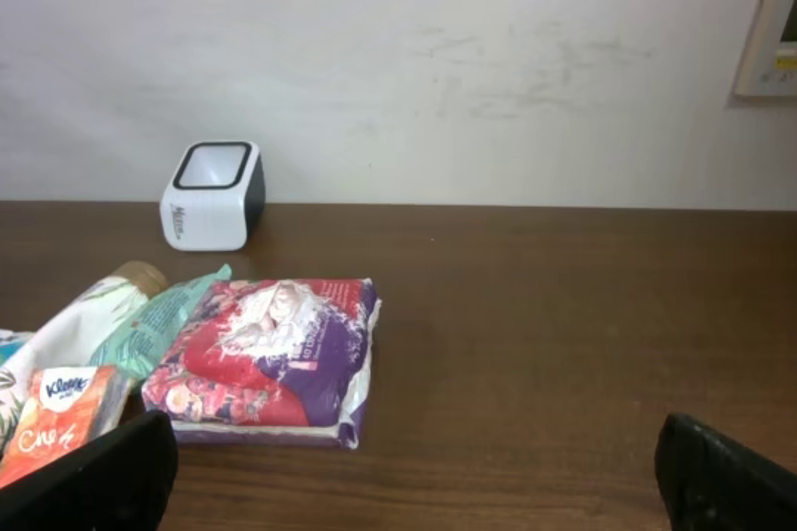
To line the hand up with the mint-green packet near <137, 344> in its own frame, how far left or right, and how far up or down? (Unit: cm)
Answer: Left: 17.7 cm / down: 10.4 cm.
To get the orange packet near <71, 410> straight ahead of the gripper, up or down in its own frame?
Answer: Down.
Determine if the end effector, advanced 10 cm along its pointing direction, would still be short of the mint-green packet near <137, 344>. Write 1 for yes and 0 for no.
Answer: 1
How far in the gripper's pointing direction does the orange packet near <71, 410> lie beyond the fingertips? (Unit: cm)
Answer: 13.5 cm.
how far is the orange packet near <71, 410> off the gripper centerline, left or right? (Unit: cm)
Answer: Left: 19.1 cm.
